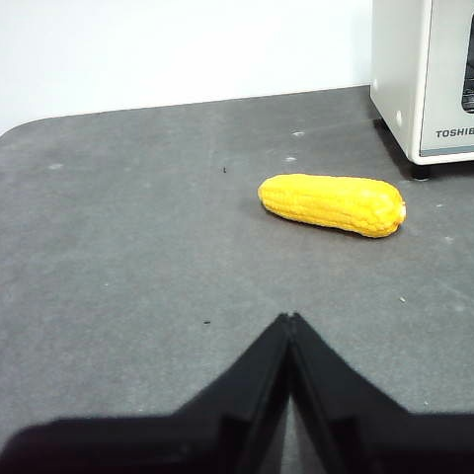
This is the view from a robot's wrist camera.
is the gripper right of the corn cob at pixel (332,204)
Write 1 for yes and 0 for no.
0
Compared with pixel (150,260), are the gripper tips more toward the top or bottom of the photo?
Bottom.
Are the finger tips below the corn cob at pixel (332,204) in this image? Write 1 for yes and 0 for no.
1.
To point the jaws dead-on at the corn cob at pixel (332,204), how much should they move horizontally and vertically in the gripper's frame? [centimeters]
Right: 3.4 centimeters, then down: 2.9 centimeters.
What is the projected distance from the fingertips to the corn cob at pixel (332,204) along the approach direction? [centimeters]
23.9 centimeters.
